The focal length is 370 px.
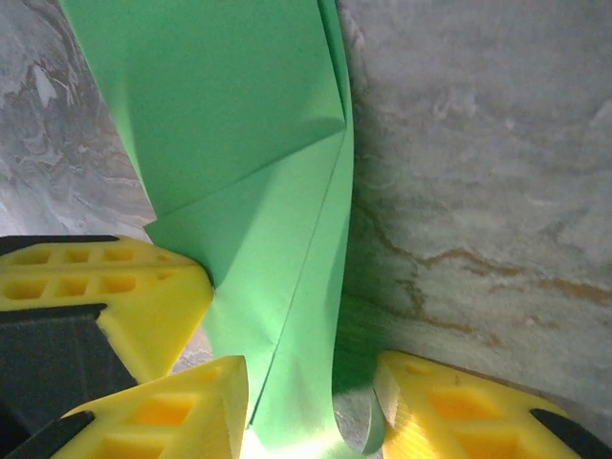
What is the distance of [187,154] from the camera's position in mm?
117

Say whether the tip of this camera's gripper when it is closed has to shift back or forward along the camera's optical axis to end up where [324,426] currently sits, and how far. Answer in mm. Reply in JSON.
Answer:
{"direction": "forward", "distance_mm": 24}

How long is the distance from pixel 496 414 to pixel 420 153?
0.048 m

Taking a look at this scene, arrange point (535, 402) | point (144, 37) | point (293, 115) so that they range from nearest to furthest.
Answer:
1. point (535, 402)
2. point (293, 115)
3. point (144, 37)

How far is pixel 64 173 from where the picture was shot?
0.196 m

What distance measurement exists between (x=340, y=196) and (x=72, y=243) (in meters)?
0.102

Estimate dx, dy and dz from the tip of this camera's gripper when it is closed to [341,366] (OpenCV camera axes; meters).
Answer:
(0.009, 0.004, 0.013)

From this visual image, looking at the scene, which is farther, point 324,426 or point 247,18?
point 324,426

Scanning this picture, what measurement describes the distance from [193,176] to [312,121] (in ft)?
0.172

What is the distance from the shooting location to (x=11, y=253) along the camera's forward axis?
0.119m

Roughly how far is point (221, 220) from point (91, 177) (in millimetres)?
96

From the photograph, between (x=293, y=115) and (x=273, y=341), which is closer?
(x=293, y=115)

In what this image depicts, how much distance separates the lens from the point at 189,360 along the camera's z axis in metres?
0.172

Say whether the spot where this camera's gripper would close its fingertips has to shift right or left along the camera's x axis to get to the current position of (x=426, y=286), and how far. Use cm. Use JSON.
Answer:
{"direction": "right", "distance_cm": 2.5}

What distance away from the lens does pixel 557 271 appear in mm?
63

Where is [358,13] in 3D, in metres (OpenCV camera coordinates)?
(0.010, -0.041, 0.070)

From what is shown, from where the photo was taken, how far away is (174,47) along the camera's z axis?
0.103m

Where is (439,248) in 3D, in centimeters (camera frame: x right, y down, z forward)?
(2.7, 0.4, 7.5)

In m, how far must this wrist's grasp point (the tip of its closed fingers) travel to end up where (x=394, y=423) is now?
0.025

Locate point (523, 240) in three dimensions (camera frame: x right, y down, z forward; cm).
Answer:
(3.8, 0.2, 6.5)

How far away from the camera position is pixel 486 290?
72 millimetres

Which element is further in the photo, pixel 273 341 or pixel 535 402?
pixel 273 341

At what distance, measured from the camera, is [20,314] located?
3.74 inches

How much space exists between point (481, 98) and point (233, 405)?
0.254 ft

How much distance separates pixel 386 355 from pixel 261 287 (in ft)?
0.146

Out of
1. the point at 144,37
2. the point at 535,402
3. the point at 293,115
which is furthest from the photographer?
the point at 144,37

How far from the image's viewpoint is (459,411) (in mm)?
72
